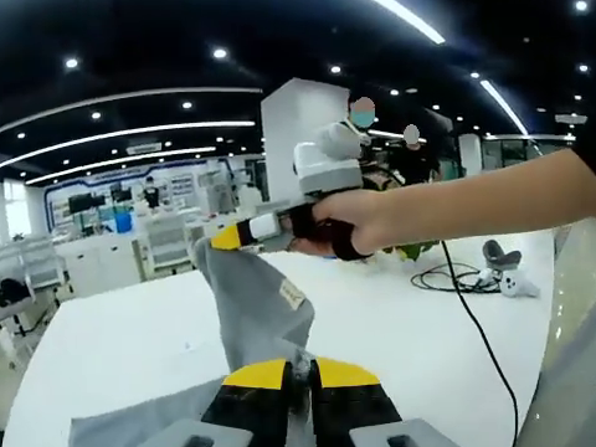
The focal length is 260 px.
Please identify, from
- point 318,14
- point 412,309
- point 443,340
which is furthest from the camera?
point 318,14

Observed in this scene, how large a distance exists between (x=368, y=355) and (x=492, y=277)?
0.512m

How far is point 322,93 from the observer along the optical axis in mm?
3530

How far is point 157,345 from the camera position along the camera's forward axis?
51.5 centimetres

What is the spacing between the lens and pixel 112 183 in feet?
16.059

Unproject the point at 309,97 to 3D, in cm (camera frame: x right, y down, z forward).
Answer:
(14.5, -178.2, 342.7)

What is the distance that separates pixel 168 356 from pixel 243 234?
16.18 inches

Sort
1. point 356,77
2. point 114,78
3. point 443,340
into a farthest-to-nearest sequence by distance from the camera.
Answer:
point 356,77 → point 114,78 → point 443,340

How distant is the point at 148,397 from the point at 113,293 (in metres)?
0.699

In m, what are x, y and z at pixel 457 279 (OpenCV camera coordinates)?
(0.510, 0.175, 0.719)

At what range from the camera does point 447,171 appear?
6.189 feet

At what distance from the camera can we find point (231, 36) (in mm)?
2411

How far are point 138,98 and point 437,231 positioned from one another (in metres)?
4.651

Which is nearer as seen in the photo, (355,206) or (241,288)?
(355,206)

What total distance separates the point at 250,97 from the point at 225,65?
4.500 feet

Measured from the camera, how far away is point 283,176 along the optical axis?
389.8 centimetres

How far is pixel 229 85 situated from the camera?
11.618 ft

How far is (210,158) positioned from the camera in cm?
587.9

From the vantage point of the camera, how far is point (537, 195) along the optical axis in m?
0.148

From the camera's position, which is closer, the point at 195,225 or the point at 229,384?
the point at 229,384

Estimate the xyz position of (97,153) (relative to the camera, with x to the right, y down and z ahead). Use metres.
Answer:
(-4.713, -1.718, 4.701)

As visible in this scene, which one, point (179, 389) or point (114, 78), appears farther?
point (114, 78)

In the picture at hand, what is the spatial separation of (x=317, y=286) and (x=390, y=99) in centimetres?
464.8
